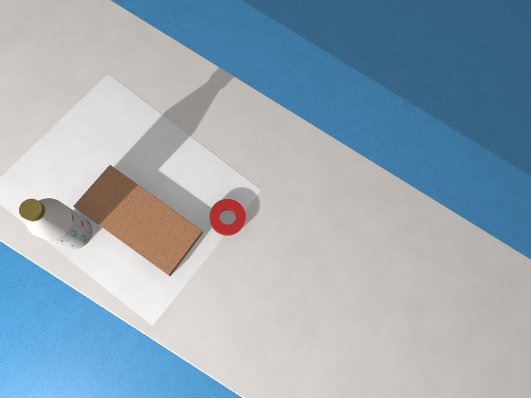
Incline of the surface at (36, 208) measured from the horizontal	1°
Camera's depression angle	74°
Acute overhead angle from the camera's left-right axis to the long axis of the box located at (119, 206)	35°
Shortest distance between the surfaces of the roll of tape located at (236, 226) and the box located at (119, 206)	2.0 cm
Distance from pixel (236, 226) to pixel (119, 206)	21.8 cm
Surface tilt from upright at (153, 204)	90°
